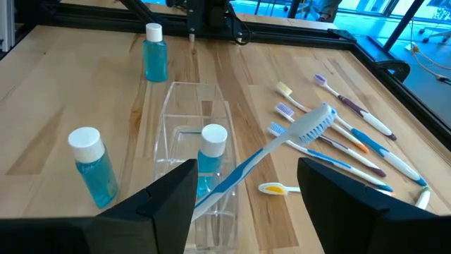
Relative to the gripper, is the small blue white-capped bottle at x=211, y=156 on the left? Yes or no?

Yes

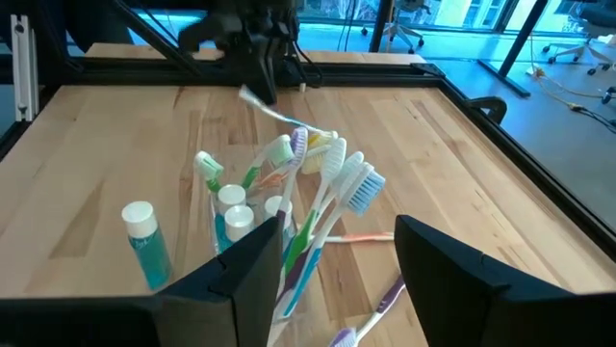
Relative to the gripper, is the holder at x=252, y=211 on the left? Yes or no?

Yes

